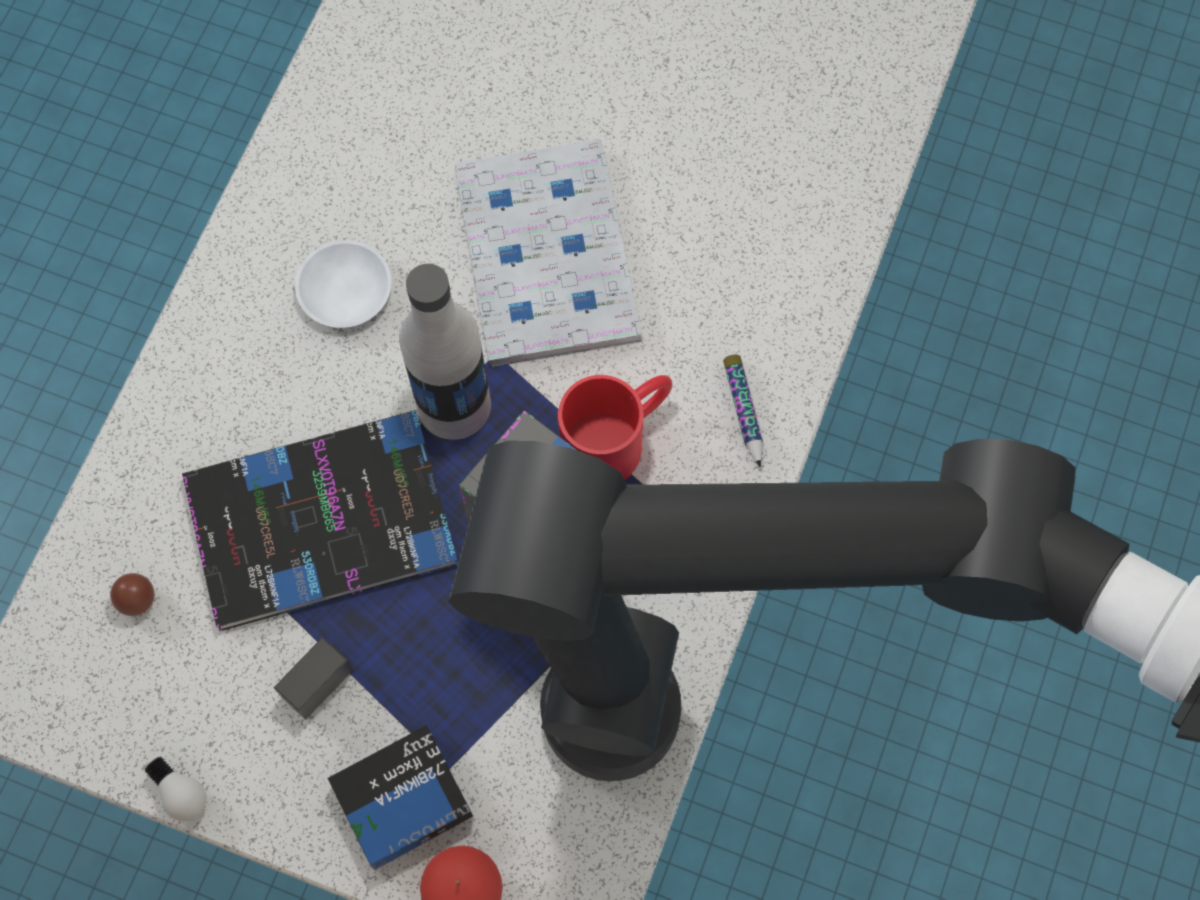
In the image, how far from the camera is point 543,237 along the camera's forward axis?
4.945 feet

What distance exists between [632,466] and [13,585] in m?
1.074

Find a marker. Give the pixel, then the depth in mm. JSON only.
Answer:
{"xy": [744, 405], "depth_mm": 1455}

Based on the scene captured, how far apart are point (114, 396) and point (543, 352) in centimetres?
98.4

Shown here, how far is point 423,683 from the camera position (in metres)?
1.392

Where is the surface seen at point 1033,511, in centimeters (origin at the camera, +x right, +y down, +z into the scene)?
(25.6, 3.6, 106.3)

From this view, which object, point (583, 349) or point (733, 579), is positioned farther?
point (583, 349)

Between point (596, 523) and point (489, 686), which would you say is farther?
point (489, 686)

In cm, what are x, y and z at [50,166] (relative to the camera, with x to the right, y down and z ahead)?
(-73.1, -37.7, 239.8)

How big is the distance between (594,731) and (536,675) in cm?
16.4

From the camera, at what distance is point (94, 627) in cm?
140.9

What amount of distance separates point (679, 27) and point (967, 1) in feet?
0.846

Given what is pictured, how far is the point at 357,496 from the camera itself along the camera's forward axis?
4.695ft

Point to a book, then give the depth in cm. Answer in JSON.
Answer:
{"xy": [547, 253], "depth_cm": 150.2}

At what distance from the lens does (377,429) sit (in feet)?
4.759

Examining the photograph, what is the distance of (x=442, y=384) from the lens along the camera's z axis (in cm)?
135.2

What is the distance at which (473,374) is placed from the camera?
1364 millimetres

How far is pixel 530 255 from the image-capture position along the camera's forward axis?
1502mm

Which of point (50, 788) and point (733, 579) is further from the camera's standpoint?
point (50, 788)
